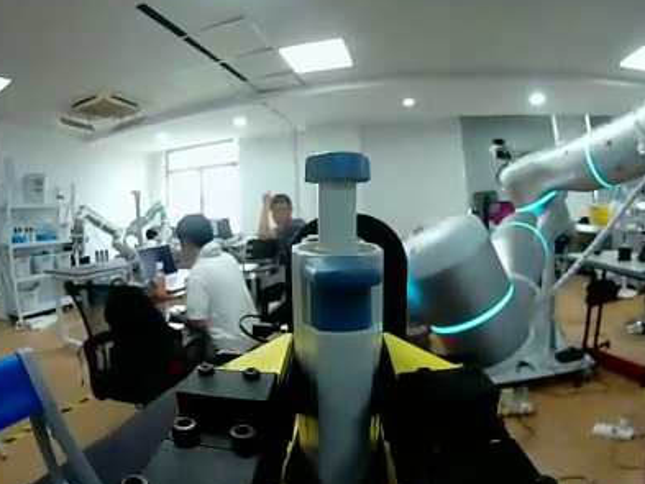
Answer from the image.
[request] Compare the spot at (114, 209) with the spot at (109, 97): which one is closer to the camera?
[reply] spot at (109, 97)
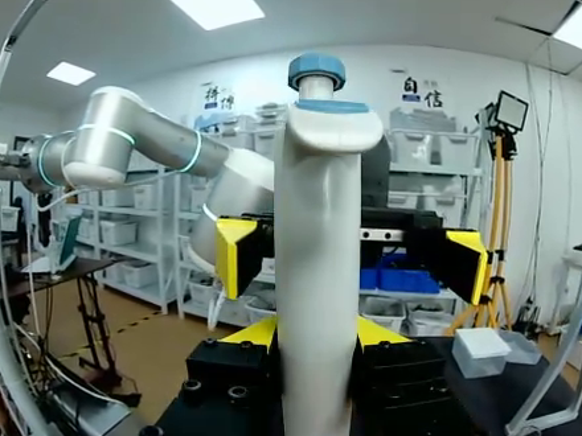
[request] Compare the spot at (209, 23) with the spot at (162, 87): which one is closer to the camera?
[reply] spot at (209, 23)
